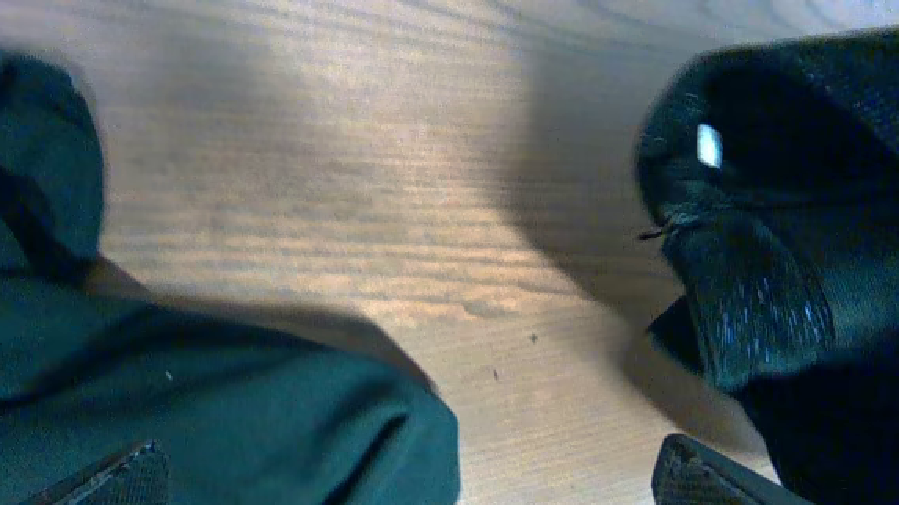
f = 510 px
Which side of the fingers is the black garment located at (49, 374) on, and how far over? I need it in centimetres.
Left: 14.0 cm
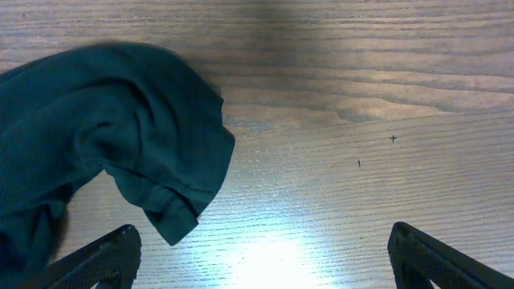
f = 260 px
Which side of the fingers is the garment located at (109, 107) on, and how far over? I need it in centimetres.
Left: 10.6 cm
